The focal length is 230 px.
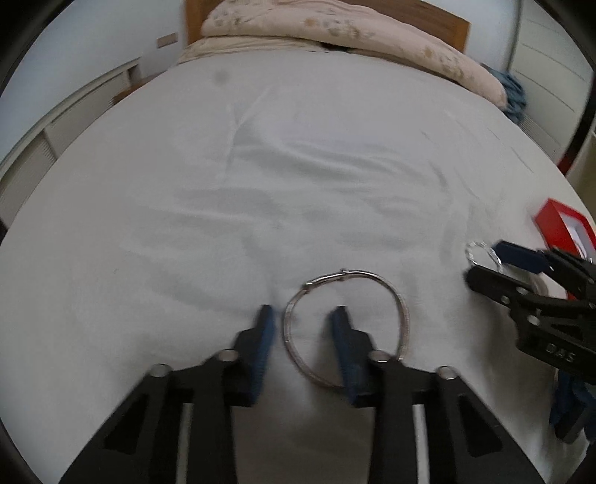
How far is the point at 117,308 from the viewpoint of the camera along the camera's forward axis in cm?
11.4

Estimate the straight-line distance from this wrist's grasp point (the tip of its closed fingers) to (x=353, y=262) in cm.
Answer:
4.4

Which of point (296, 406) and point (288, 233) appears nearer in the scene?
point (296, 406)

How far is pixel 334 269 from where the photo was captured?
0.138 metres

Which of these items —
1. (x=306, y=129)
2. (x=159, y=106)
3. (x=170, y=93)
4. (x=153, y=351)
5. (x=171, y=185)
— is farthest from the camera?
(x=170, y=93)

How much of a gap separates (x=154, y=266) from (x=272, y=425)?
123 mm

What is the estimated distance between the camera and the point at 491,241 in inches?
6.25

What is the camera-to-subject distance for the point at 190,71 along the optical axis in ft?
1.751

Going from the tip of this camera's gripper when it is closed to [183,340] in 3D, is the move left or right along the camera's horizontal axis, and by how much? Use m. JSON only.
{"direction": "left", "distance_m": 0.067}

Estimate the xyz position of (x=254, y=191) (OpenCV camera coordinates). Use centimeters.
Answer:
(-3.8, -4.8, 17.3)

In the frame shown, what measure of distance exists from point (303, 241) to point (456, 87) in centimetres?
116.2

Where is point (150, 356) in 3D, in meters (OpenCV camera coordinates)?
(-0.089, 0.060, 0.101)

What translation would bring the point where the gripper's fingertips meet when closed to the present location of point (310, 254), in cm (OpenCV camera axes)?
(0.5, -3.4, 1.3)

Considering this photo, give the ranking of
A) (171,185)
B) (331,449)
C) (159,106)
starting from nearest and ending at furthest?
(331,449), (171,185), (159,106)

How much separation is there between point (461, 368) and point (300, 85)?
464 millimetres

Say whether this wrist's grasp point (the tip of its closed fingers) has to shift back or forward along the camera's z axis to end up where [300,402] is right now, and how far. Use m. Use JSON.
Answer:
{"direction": "back", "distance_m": 0.034}

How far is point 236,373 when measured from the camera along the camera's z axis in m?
0.073

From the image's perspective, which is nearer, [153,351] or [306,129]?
[153,351]

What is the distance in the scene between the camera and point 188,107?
0.970 feet

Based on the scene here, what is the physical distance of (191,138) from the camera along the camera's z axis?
0.227 meters

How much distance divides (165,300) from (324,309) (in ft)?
0.318

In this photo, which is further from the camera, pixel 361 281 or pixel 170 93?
pixel 170 93

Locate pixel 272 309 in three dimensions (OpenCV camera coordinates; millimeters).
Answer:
(-16, 30, 120)

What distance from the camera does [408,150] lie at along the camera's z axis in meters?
0.225

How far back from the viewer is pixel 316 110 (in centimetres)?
27.0

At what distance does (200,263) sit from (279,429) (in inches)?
4.25

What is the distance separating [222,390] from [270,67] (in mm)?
659
